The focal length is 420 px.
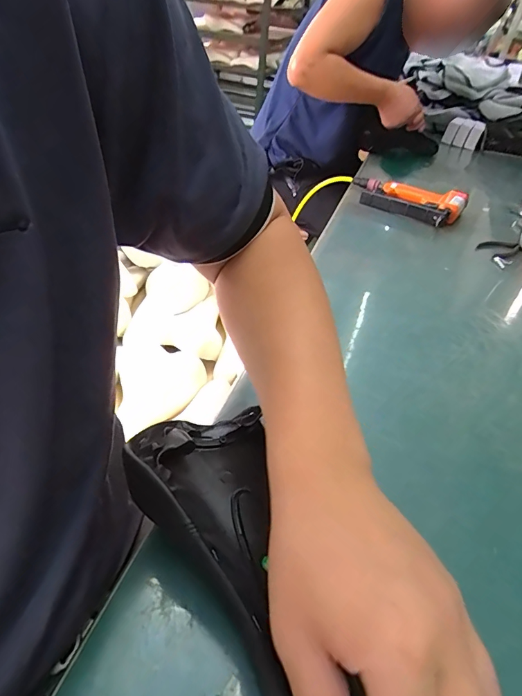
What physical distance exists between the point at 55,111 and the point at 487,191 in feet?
4.548

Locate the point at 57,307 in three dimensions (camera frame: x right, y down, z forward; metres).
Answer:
(-0.100, -0.020, 0.205)

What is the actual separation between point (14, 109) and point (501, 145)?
5.222ft

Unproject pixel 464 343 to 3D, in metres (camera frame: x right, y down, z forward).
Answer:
(0.270, -0.006, 0.552)

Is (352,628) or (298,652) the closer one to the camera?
(352,628)

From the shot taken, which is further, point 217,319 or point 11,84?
point 217,319

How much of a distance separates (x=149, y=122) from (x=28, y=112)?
0.209 feet

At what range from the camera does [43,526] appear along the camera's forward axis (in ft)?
0.786

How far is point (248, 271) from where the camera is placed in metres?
0.307

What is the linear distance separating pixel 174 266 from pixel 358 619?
0.916 metres

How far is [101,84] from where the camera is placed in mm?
182

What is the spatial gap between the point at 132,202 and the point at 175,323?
2.217 ft

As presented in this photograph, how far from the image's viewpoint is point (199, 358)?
0.827m

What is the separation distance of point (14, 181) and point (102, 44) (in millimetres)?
68

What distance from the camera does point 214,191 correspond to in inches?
10.39

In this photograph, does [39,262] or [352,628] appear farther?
[39,262]

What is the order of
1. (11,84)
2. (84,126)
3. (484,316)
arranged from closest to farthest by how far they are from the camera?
1. (11,84)
2. (84,126)
3. (484,316)

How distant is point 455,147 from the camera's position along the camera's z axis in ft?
4.630

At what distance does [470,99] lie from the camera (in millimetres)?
1376

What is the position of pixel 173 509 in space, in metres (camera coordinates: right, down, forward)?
(-0.055, 0.102, 0.264)

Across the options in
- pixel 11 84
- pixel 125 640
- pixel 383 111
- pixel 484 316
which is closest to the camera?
pixel 11 84

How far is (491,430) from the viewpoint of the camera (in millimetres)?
432

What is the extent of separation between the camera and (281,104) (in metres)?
1.195
